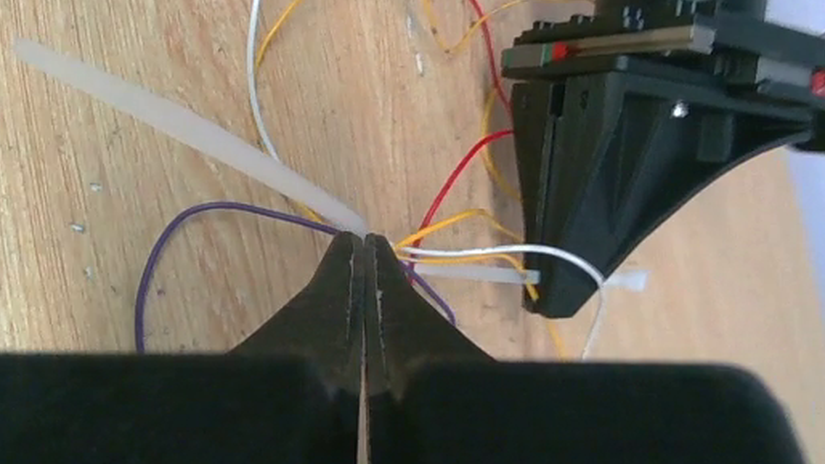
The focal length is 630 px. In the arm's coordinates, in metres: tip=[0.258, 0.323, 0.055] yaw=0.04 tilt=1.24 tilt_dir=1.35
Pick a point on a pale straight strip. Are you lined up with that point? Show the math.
Pale straight strip: at (170, 118)
Spot straight below the gripper: (261, 271)
Offset right in the image ≈ -0.032 m
Offset up in the image ≈ 0.039 m
Image right, in the arm's axes = (cos(yaw), sin(yaw)) = (cos(0.04), sin(0.04)) = (0.999, 0.040)
Image up, in the arm's axes = (-sin(yaw), cos(yaw)) = (-0.040, 0.999)
Move = offset right × image right + offset up × image up = -0.032 × (0.999, 0.040) + 0.039 × (-0.040, 0.999) = (-0.034, 0.038) m
Goal = tip + move = (0.258, 0.323) + (-0.034, 0.038) = (0.224, 0.361) m
Distance to move = √((-0.034)² + 0.038²) = 0.051 m
Lined up (within 0.02 m)? 0.051 ≥ 0.02, so no
